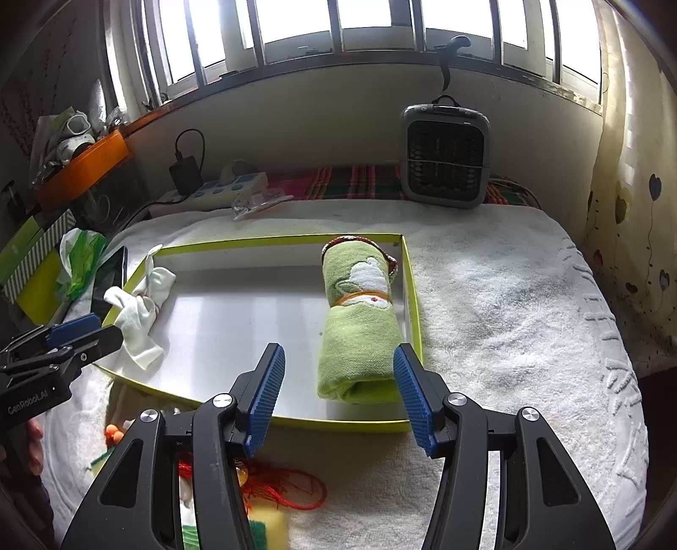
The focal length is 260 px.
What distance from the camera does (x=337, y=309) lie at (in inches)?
6.23

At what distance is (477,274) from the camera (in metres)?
0.21

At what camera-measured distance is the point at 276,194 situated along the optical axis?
0.37 metres

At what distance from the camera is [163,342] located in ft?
0.63

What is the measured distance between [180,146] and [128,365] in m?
0.48

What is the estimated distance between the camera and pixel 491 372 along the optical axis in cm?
15.2

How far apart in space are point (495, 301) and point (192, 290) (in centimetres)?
28.1

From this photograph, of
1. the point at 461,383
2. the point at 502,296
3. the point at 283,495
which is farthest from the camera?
the point at 502,296

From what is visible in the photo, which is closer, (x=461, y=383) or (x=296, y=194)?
(x=461, y=383)

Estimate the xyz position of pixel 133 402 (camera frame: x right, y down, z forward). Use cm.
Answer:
(-16.9, 9.9, 15.1)

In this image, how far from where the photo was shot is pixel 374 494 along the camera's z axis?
11.1 cm

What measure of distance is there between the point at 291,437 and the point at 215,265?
18.6 cm

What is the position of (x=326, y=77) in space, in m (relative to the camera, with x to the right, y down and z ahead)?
(-0.018, -0.345, 0.335)

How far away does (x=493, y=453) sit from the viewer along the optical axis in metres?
0.11

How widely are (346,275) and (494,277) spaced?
0.460ft

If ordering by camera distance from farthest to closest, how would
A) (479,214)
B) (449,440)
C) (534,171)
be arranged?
(534,171), (479,214), (449,440)

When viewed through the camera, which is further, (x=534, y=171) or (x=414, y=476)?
(x=534, y=171)

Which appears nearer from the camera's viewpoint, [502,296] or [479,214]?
[502,296]

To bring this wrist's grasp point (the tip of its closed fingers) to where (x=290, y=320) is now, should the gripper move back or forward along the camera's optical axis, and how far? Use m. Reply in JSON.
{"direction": "forward", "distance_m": 0.069}

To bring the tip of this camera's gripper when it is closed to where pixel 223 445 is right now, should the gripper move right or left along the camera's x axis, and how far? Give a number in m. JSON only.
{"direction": "left", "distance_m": 0.032}

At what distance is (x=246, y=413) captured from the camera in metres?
0.07

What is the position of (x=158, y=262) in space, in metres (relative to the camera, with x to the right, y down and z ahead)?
(-0.207, -0.025, 0.252)

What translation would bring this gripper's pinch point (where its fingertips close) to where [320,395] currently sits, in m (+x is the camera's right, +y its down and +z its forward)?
(-0.010, 0.027, 0.010)

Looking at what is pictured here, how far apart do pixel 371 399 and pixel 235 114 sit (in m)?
0.51

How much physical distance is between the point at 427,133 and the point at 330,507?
1.165ft

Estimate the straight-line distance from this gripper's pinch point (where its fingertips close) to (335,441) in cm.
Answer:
5.9

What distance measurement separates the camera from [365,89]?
1.123ft
